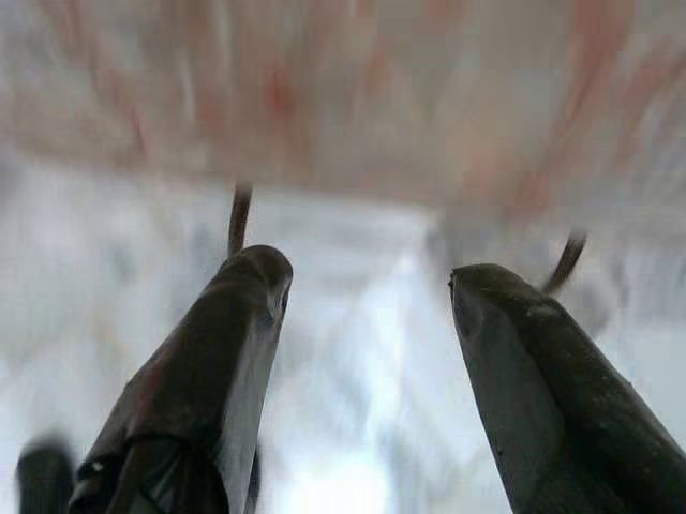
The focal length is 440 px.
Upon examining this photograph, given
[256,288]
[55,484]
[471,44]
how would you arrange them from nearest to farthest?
[256,288]
[471,44]
[55,484]

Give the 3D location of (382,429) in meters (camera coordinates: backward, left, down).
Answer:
(-0.662, -0.073, 0.283)

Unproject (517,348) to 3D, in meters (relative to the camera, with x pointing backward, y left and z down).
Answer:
(-0.069, -0.029, 0.016)

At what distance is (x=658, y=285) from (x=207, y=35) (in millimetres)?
889

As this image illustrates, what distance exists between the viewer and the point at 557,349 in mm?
64

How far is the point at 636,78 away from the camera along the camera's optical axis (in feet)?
0.82

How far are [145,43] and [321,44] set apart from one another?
107 mm

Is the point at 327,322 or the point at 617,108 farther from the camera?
the point at 327,322

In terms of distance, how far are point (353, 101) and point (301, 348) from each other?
1.530ft

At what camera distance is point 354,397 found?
66.9cm

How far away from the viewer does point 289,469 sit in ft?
2.09

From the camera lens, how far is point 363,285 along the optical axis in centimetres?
71.2

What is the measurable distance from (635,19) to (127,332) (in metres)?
0.69

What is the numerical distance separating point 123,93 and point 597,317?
0.81 metres

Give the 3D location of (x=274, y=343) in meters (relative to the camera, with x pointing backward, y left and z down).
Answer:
(-0.094, 0.013, 0.021)

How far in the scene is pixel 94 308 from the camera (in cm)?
66.0

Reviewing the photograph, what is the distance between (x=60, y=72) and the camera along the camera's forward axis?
0.983 ft

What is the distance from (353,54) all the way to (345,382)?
1.748ft

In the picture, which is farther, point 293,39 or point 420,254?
point 420,254

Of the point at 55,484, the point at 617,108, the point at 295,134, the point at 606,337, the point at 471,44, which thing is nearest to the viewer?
the point at 471,44

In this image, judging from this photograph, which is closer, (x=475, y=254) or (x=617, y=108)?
(x=617, y=108)

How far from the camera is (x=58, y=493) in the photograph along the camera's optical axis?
1.942ft

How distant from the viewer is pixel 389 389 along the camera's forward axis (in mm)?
678
